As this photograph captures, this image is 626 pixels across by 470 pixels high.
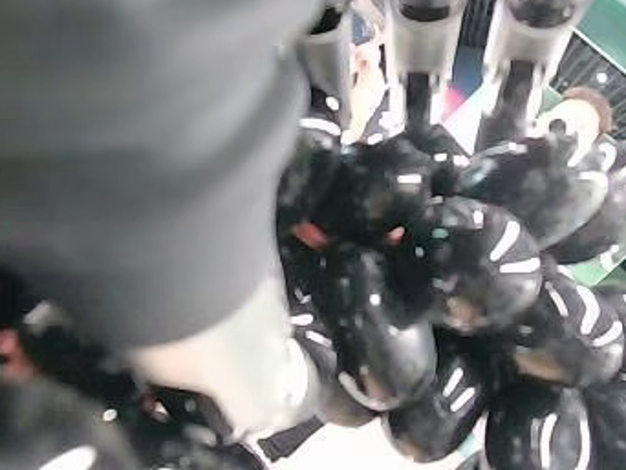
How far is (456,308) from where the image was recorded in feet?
0.290

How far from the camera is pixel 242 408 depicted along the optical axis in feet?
0.264

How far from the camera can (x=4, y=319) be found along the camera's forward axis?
7.5cm

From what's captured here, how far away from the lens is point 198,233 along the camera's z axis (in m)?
0.057

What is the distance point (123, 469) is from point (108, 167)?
45 mm

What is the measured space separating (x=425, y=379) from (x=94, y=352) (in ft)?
0.172

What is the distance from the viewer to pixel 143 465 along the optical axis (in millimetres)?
79

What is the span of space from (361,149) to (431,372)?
0.043 m

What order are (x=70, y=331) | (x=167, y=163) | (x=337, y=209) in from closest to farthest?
(x=167, y=163), (x=70, y=331), (x=337, y=209)

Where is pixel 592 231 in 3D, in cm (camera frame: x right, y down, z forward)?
(5.4, -0.1, 11.0)

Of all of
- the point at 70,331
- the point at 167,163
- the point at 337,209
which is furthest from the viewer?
the point at 337,209

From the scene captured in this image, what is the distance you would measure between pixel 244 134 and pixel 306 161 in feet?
0.164

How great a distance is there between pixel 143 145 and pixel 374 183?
5.8cm

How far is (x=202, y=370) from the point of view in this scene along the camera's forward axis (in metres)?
0.072

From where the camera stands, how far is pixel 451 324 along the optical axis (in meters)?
0.091

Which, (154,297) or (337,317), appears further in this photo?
(337,317)

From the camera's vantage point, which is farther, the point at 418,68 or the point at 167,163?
the point at 418,68

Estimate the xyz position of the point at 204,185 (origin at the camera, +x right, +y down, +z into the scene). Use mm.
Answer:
(-10, -4, 54)

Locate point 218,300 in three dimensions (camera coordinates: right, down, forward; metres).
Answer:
(-0.011, 0.007, 0.065)

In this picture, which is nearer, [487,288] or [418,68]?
[487,288]

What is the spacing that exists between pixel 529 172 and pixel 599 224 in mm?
20

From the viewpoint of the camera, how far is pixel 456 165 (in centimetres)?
11.7

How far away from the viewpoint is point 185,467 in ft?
0.267
